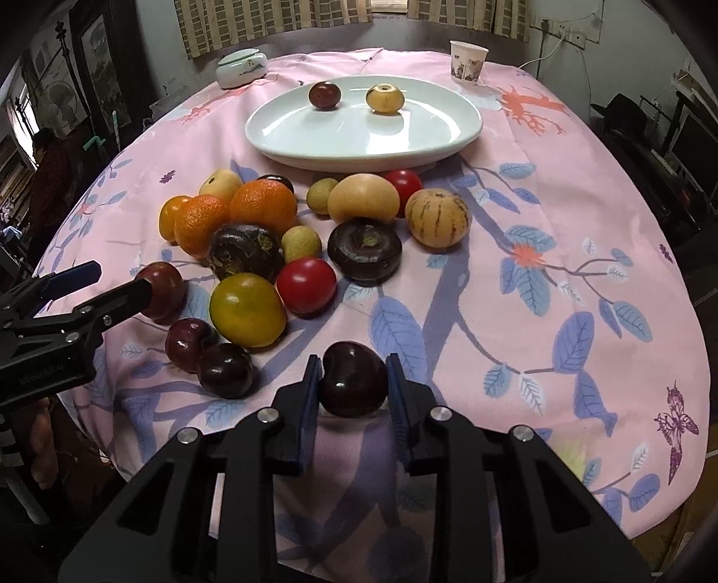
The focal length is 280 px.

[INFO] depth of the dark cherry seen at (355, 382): 104 millimeters.
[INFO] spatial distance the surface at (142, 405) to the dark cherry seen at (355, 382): 115 millimeters.
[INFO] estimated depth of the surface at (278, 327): 136 millimeters.
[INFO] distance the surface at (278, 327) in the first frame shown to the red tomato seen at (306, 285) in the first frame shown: 26 millimeters.
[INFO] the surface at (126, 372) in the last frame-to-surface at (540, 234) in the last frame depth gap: 55 millimeters.
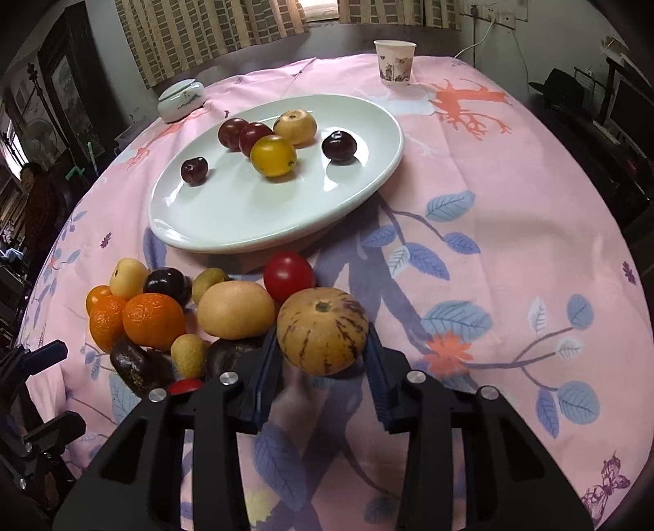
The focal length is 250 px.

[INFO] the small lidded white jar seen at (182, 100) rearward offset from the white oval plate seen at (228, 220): 237 millimeters.
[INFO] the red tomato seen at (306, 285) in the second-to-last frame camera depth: 141 millimeters.
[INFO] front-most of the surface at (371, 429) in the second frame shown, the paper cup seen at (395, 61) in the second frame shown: The surface at (371, 429) in the second frame shown.
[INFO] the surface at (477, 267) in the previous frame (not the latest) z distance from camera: 163 millimeters.
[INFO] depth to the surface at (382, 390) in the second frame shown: 76 millimeters.
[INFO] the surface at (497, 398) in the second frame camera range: 59 millimeters.
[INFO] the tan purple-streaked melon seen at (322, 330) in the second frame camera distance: 96 millimeters.
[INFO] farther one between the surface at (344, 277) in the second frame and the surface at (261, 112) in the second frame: The surface at (261, 112) in the second frame.
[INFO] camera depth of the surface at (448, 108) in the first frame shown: 264 millimeters.
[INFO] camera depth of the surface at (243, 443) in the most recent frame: 109 millimeters.
